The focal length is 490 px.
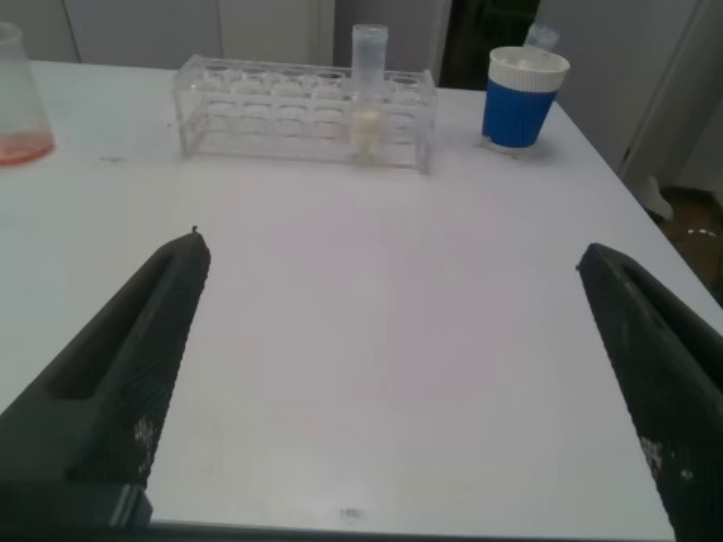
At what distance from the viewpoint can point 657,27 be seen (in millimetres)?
1356

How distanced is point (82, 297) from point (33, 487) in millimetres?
292

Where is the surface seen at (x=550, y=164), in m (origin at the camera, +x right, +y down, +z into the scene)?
(0.195, -0.110, 0.507)

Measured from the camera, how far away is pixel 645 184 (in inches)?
68.40

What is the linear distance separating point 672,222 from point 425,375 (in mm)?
1820

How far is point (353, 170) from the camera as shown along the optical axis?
18.54 inches

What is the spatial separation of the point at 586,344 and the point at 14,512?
319mm

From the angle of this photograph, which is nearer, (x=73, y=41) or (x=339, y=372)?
(x=339, y=372)

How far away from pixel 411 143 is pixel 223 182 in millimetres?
195

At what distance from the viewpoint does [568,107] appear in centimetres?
154.8

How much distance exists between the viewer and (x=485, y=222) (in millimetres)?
416

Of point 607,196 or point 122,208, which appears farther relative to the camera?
point 607,196

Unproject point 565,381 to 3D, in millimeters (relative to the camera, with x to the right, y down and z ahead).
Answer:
(121, 65, 290)

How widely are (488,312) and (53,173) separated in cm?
39.2

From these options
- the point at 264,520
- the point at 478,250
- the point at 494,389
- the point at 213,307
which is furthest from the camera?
the point at 478,250

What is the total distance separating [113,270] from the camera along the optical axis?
338 mm

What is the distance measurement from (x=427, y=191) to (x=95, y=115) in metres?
0.37

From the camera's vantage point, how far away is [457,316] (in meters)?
0.33

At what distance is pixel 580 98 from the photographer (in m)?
1.52

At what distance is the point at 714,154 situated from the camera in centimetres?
179.2

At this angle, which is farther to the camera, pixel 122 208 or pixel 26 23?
pixel 26 23

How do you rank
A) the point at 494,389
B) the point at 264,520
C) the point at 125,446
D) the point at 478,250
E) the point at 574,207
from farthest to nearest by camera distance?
the point at 574,207 > the point at 478,250 > the point at 494,389 > the point at 264,520 > the point at 125,446

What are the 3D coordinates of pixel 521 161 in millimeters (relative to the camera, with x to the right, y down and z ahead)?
(166, -113, 510)
